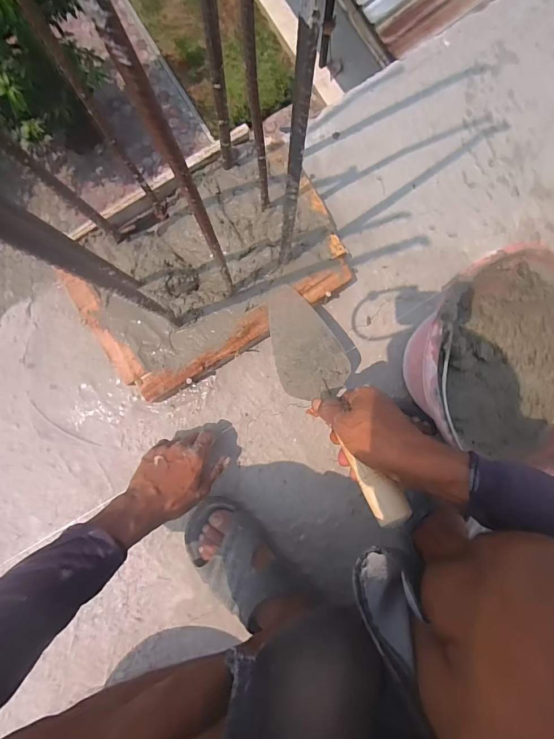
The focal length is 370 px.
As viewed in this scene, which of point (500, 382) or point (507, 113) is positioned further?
point (507, 113)

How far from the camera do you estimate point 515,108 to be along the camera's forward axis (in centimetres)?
58.3

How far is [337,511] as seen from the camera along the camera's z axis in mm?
566

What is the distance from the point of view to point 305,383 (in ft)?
1.50

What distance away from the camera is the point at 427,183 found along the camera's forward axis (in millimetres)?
572

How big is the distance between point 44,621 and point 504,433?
1.700 feet

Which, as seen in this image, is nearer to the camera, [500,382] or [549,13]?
[500,382]

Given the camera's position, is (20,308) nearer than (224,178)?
No

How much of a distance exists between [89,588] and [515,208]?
75.0 centimetres

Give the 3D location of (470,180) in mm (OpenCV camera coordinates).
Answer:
(303, -296, 581)

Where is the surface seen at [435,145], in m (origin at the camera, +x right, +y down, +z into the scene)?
(0.245, -0.348, 0.575)

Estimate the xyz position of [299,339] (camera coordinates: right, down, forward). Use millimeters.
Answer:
(29, -38, 480)

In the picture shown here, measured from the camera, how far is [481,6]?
0.57 m

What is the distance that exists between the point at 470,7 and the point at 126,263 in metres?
0.65

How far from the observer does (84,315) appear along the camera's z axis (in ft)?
1.64

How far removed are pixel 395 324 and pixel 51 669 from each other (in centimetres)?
74.0

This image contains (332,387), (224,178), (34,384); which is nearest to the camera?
(332,387)

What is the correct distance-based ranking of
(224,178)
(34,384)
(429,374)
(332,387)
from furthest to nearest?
1. (34,384)
2. (224,178)
3. (332,387)
4. (429,374)

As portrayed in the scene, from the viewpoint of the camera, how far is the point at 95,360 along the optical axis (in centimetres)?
55.9

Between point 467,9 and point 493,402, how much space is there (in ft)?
1.98

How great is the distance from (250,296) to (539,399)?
1.312 ft

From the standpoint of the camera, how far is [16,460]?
21.97 inches

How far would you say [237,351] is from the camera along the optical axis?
501 mm
